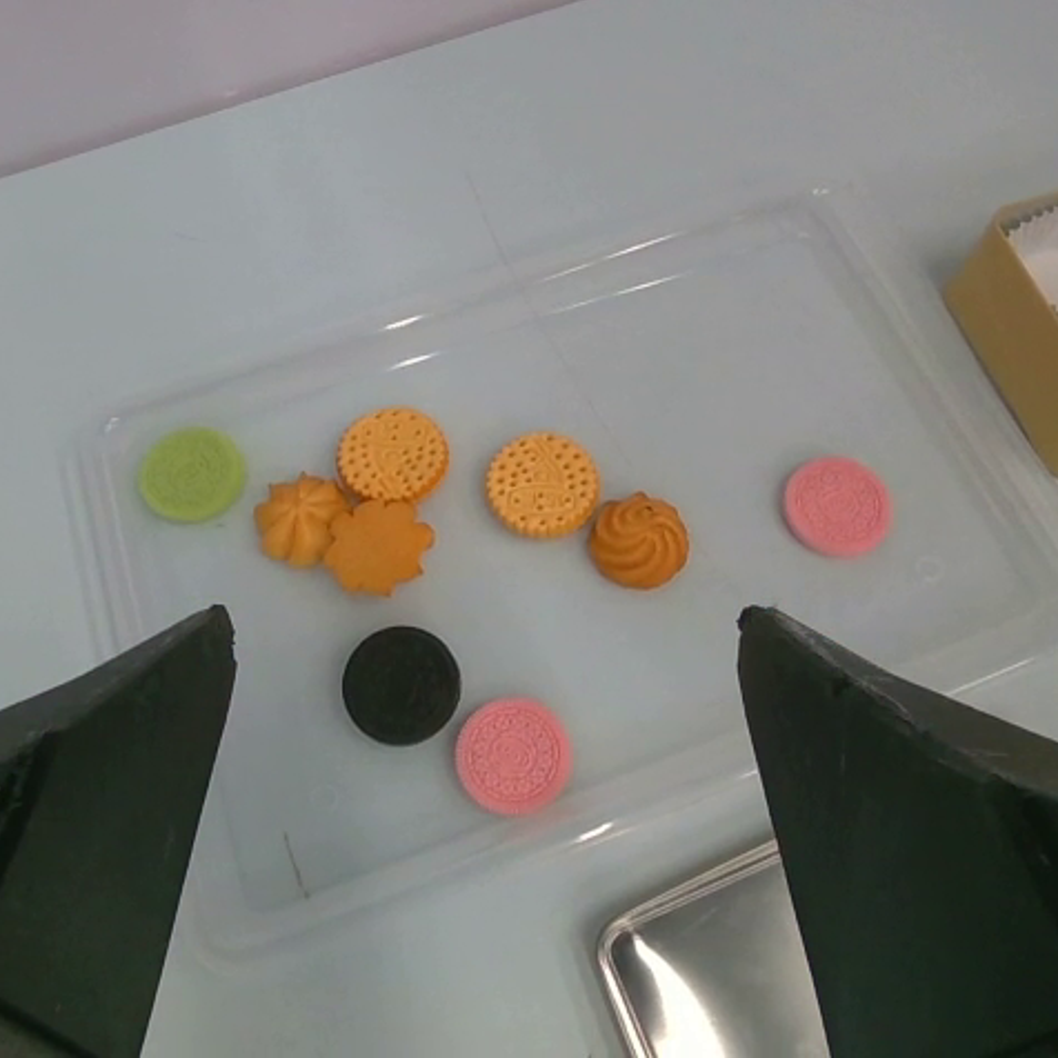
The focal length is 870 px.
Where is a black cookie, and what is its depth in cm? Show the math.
Location: (403, 674)
Opposite edges: (401, 627), (401, 745)
Size in pixels = 745 - 627 = 118 px
Physical size: about 4.5 cm
Distance from the camera = focal length * physical size / size in pixels = 870 * 4.5 / 118 = 33.2 cm
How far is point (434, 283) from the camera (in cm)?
42.6
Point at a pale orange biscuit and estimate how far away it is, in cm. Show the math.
Location: (541, 485)
Opposite edges: (487, 484), (599, 484)
Size in pixels = 599 - 487 = 112 px
Physical size: about 4.7 cm
Distance from the camera = focal length * physical size / size in pixels = 870 * 4.7 / 112 = 36.5 cm
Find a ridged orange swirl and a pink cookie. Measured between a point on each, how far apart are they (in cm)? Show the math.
Ridged orange swirl: at (641, 534), depth: about 35.6 cm
Pink cookie: at (512, 747), depth: about 33.2 cm
Offset in the image plane: about 9.7 cm
Depth offset = 35.6 - 33.2 = 2.4 cm
Straight-line distance = sqrt(offset in the image plane^2 + depth offset^2) = sqrt(9.7^2 + 2.4^2) = 10.0 cm
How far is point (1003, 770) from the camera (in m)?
0.081
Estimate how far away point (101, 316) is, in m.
0.422
